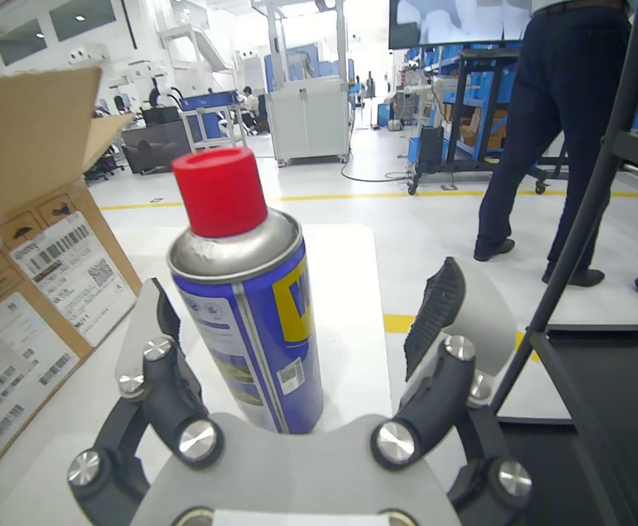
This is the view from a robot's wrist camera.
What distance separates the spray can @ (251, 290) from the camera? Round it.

10cm.

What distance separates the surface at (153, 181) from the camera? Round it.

344cm.

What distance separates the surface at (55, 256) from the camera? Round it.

22cm.

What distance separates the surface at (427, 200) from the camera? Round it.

202cm.

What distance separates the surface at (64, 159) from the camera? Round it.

21cm.

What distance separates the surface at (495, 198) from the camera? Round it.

116cm.

